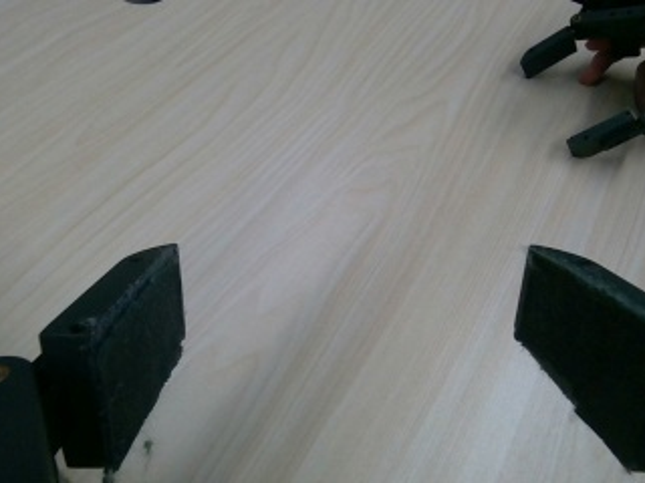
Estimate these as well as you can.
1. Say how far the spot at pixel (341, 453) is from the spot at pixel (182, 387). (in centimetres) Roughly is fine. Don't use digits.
Eight centimetres.
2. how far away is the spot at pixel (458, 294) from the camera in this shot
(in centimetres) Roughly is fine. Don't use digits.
Twenty-six centimetres.
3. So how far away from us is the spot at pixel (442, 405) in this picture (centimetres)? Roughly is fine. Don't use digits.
Twenty-two centimetres.
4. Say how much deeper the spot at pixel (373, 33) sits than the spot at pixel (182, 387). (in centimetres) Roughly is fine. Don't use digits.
Sixteen centimetres.
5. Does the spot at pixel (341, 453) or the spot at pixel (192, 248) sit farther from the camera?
The spot at pixel (192, 248).
